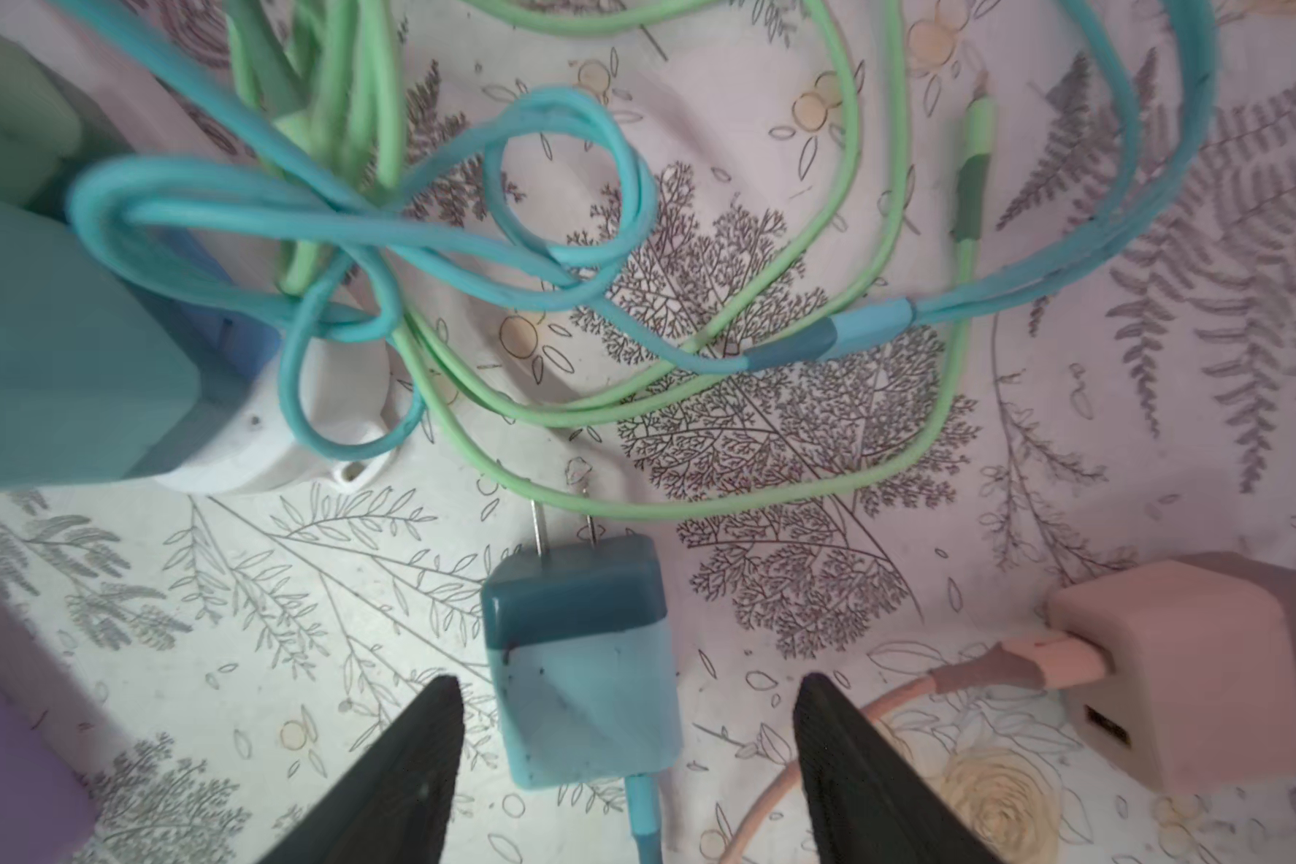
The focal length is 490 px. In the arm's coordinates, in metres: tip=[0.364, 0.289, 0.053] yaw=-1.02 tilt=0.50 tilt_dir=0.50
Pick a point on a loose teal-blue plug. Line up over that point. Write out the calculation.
Loose teal-blue plug: pixel (584, 659)
Going straight down, the gripper lands at: (629, 680)
Error right in the image ≈ -0.010 m
Error up in the image ≈ 0.004 m
Image right, in the arm's axes = (cos(yaw), sin(yaw)) = (cos(-1.02), sin(-1.02)) = (0.523, -0.852)
Image up, in the arm's axes = (-sin(yaw), cos(yaw)) = (0.852, 0.523)
Move = error right · image right + error up · image up = -0.010 · (0.523, -0.852) + 0.004 · (0.852, 0.523) = (-0.002, 0.011) m
Goal = tip + move = (0.364, 0.289) + (-0.002, 0.011) = (0.362, 0.300) m
Length of the move = √((-0.002)² + 0.011²) = 0.011 m
Lined up before the move (within 0.02 m)? 0.011 < 0.02, so yes
